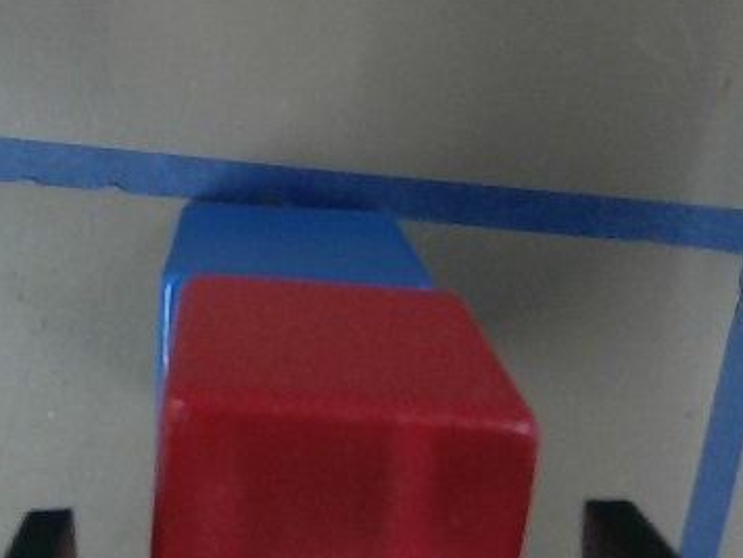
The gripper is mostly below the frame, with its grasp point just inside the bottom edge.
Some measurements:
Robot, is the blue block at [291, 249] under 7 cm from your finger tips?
yes

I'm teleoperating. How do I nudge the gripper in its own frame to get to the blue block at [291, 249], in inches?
0.2 in to the left, 1.7 in up, 1.3 in forward.

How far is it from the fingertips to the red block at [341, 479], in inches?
Approximately 1.6 in.

